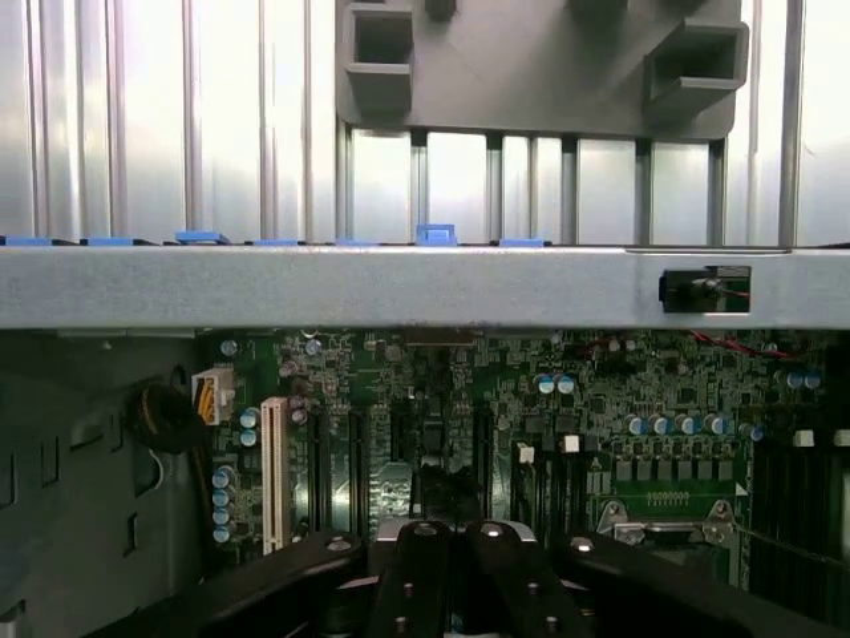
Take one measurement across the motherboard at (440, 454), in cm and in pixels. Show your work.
True size ≈ 27.3 cm
Endpoints: (212, 451), (752, 459)
Size in pixels = √((752 - 212)² + (459 - 451)²) = 540 px
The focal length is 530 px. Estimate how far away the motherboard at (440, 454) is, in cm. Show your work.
Distance = focal length · true size / size in pixels = 530 · 27.3 / 540 = 26.8 cm
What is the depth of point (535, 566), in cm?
9.3
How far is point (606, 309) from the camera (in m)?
0.109
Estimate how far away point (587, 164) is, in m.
0.277
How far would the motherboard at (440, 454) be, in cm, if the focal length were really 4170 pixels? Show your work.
Distance = focal length · true size / size in pixels = 4170 · 27.3 / 540 = 210.8 cm
